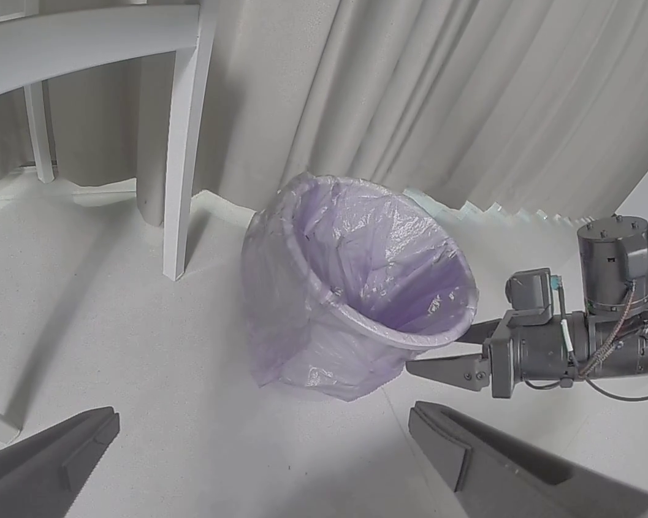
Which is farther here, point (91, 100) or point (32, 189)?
point (32, 189)

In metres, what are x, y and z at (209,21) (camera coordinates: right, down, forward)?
(-0.092, -0.215, 0.229)

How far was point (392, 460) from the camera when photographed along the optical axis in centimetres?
41.9

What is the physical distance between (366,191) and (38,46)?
0.361 m

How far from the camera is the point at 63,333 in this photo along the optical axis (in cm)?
33.6

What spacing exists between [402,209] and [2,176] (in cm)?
71.7

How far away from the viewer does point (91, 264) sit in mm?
422

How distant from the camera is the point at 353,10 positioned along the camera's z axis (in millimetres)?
451

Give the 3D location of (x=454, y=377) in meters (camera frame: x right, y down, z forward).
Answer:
(0.116, 0.101, 0.264)

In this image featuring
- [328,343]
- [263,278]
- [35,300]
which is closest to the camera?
[328,343]

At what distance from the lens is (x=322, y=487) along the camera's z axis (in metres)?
0.358

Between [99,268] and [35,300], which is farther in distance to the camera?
[99,268]

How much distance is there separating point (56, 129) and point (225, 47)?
1.091 ft

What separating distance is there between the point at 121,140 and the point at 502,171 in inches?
41.54

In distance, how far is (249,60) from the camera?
43.3 centimetres

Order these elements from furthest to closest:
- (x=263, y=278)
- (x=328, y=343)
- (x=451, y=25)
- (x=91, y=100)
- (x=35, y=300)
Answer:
(x=451, y=25) → (x=91, y=100) → (x=35, y=300) → (x=263, y=278) → (x=328, y=343)

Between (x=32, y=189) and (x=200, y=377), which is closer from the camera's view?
(x=200, y=377)

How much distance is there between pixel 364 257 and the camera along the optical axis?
42.2cm

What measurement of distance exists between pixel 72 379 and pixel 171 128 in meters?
0.337

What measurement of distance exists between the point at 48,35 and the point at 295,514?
19.69 inches

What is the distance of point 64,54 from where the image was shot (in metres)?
0.125

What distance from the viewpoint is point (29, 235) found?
1.306 ft

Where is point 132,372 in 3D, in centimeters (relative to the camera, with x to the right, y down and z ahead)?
(-24.5, 15.3, 35.2)
